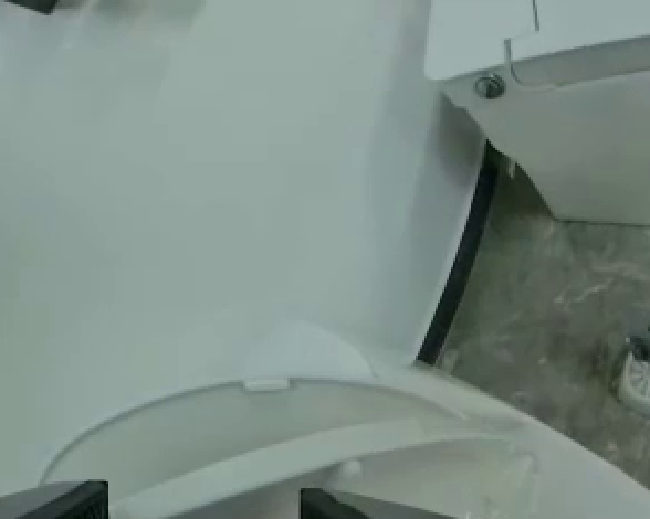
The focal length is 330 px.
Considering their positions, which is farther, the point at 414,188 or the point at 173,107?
the point at 414,188

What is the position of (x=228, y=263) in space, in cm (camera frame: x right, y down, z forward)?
(-14.2, 0.4, 49.7)

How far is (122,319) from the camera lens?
0.40 meters

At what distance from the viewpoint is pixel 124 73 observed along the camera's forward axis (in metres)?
0.39

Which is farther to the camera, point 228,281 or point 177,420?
point 228,281

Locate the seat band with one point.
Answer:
(330, 433)

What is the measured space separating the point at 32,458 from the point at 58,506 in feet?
1.65

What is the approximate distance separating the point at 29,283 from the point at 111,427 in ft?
0.99

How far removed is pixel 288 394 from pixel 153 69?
459 millimetres

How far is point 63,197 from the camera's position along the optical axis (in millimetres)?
342

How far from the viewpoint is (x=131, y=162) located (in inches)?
15.67

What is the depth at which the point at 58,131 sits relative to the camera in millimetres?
335

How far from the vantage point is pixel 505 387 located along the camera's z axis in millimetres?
727

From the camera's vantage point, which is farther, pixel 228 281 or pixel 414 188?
pixel 414 188

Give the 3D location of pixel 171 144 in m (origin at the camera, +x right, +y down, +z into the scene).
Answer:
(-0.201, -0.168, 0.432)

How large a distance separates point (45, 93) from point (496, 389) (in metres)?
0.98

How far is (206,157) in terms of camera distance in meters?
0.47

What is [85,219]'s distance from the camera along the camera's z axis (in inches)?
14.25
